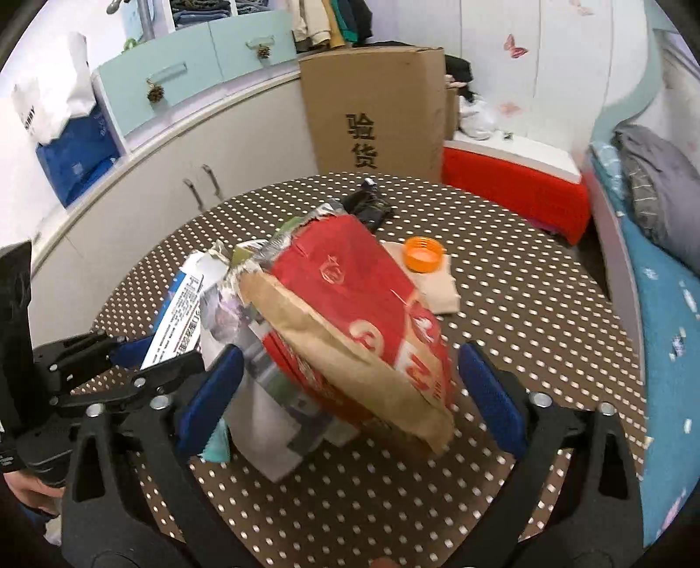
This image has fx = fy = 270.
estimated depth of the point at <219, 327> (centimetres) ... 12.1
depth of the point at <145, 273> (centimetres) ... 25.2
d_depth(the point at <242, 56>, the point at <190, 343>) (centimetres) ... 49.5
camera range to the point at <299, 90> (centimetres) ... 81.3
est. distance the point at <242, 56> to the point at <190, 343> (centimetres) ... 94.3
